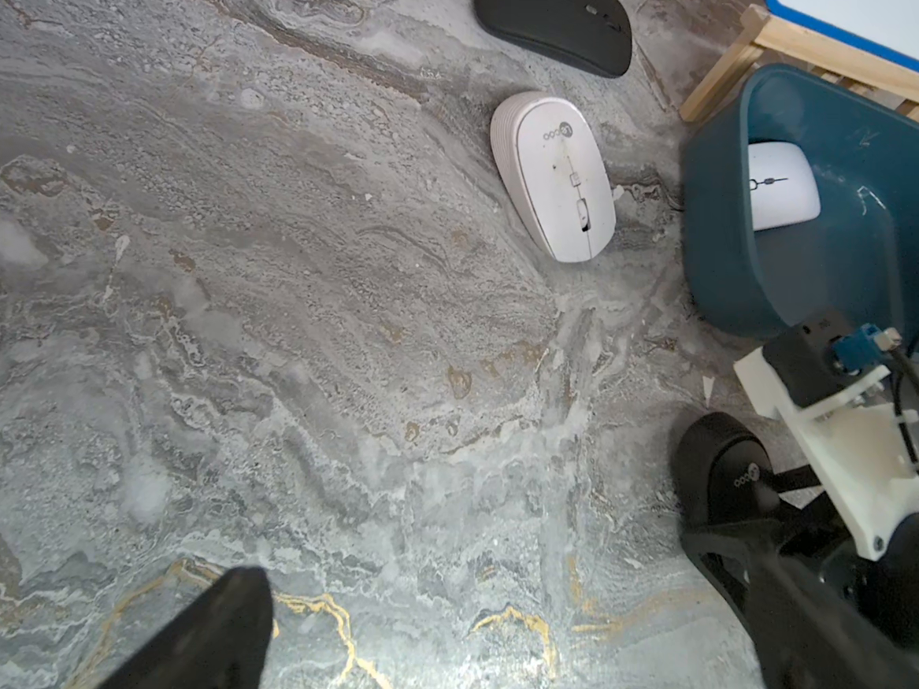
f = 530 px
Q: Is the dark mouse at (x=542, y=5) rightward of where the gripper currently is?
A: yes
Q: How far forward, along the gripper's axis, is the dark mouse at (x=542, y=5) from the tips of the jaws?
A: I'd say 29.1 centimeters.
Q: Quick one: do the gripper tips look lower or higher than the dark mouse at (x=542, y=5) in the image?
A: In the image, the gripper tips appear lower than the dark mouse at (x=542, y=5).
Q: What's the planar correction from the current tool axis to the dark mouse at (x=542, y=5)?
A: Shift 1.9 centimeters right and 8.1 centimeters up.
